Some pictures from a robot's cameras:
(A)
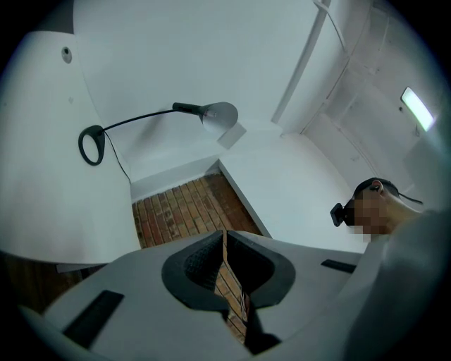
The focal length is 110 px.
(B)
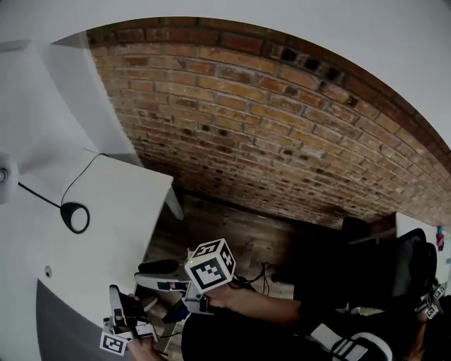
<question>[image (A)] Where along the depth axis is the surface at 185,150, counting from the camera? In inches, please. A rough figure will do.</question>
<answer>28 inches</answer>
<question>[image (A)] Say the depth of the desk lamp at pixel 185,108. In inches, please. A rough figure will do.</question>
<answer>16 inches</answer>
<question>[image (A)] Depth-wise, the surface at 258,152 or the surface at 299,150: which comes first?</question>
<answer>the surface at 258,152</answer>
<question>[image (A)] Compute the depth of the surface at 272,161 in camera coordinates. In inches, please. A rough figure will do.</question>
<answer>36 inches</answer>
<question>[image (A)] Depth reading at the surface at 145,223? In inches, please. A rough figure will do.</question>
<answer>22 inches</answer>
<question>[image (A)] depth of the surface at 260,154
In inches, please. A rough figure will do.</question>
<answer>37 inches</answer>
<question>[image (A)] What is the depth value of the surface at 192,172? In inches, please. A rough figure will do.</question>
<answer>30 inches</answer>
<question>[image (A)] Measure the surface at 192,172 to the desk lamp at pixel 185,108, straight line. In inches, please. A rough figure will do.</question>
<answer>18 inches</answer>
